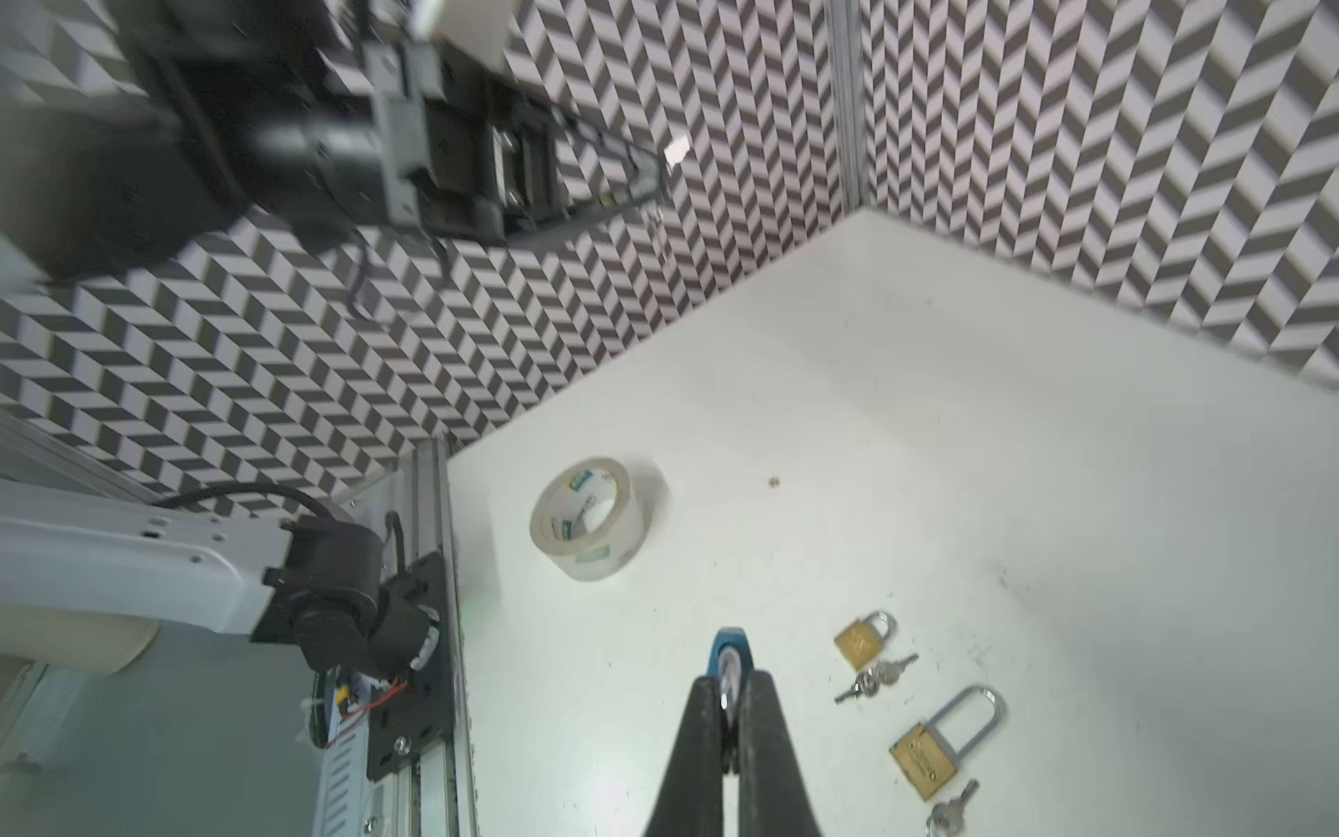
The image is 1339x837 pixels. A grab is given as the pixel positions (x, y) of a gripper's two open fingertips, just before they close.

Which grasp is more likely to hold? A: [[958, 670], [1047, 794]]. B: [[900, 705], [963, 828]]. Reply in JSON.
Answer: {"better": "B", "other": "misses"}

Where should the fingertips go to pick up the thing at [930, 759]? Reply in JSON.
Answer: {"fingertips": [[900, 715], [969, 802]]}

